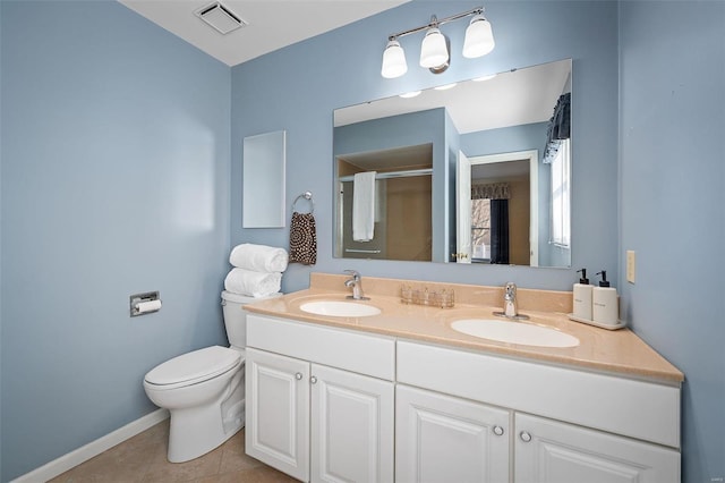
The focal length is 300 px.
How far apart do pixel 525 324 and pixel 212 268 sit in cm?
197

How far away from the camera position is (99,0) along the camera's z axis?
60.4 inches

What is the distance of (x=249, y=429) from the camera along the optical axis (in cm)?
143

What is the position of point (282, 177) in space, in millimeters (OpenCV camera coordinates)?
(-545, -437, 2033)

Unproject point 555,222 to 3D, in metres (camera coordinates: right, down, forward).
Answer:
(0.86, -0.08, 1.32)

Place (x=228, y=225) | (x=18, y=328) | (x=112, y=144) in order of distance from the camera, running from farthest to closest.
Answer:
(x=228, y=225) → (x=112, y=144) → (x=18, y=328)

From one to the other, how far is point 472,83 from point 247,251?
5.36 ft

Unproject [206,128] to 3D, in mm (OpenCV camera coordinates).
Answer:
(-1096, -793, 2096)

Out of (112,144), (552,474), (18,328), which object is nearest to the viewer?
(552,474)

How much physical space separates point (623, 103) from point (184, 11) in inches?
87.8

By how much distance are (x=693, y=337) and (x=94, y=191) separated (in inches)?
93.0

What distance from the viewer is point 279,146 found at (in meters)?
2.04

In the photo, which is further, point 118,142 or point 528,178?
point 118,142

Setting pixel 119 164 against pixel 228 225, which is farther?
pixel 228 225

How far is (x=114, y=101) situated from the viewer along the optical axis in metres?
1.60

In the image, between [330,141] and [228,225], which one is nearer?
[330,141]

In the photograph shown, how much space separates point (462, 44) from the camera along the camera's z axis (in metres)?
1.48

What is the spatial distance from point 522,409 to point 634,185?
860 millimetres

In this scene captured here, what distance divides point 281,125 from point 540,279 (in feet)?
5.95

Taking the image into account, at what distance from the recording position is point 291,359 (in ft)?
4.26

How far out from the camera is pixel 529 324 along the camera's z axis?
3.90 ft

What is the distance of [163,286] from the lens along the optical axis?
1843 millimetres

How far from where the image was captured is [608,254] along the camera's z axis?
1.24 meters
